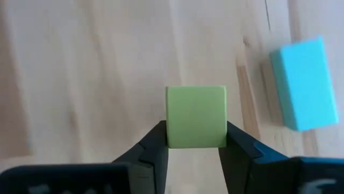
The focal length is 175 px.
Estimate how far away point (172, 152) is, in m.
0.151
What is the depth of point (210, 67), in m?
0.143
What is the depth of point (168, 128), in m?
0.086
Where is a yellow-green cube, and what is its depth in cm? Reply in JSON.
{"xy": [196, 116], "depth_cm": 8.7}
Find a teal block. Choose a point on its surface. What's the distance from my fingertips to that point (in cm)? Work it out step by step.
Where the fingertips would meet: pixel (192, 126), depth ≈ 10.9 cm
Teal block: pixel (304, 81), depth ≈ 12.4 cm
Ahead = object depth − fingertip depth = 12.4 − 10.9 = 1.5 cm
Right of the fingertips ≈ 8.2 cm
Down from the fingertips ≈ -3.0 cm
Total distance = √(ahead² + right² + down²) = √(1.5² + 8.2² + (-3.0)²) = 8.9 cm
